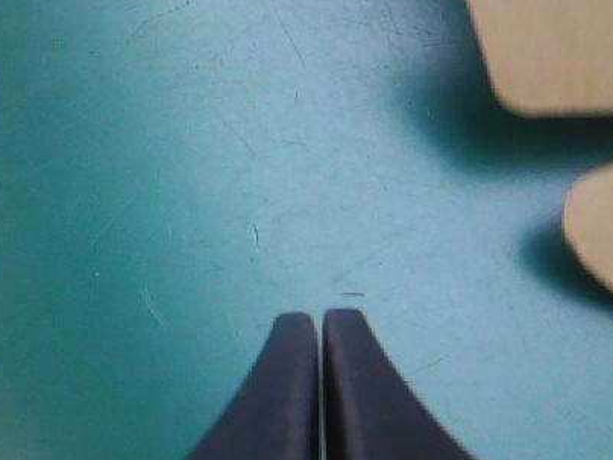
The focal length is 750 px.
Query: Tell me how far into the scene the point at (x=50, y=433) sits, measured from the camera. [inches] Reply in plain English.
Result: In this image, the depth of the point at (x=50, y=433) is roughly 12.3 in.
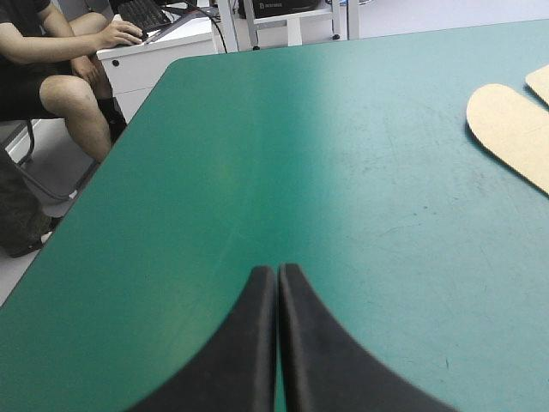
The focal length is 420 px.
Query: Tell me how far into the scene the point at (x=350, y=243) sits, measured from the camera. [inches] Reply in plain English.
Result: In this image, the depth of the point at (x=350, y=243) is roughly 14.2 in.
